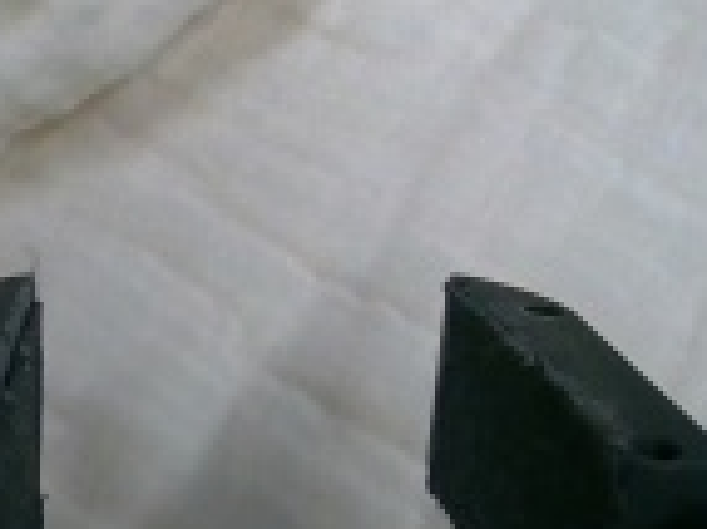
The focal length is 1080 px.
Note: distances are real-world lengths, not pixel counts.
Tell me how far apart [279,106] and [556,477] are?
7.9 cm

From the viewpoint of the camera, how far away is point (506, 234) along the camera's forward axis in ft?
0.482

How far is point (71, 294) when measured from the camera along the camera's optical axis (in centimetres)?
13.0

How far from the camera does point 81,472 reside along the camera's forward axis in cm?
12.2

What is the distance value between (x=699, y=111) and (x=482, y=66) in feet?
0.101

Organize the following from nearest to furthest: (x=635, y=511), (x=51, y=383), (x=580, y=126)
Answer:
(x=635, y=511) < (x=51, y=383) < (x=580, y=126)

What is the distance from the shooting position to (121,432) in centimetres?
12.5

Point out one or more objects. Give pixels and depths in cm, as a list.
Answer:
- cloth [264,22]: 15.2 cm

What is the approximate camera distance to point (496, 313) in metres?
0.095

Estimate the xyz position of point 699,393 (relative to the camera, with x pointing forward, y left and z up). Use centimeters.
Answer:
(14.4, -4.2, -1.6)

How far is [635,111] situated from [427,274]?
0.040m

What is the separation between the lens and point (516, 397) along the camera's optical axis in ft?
0.288

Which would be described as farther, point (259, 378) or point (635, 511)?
point (259, 378)

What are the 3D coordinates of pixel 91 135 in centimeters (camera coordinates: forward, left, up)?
(13.9, 3.5, 1.7)

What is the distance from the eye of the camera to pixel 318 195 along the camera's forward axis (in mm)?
143

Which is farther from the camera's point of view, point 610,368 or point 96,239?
point 96,239

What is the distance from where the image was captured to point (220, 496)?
0.125m
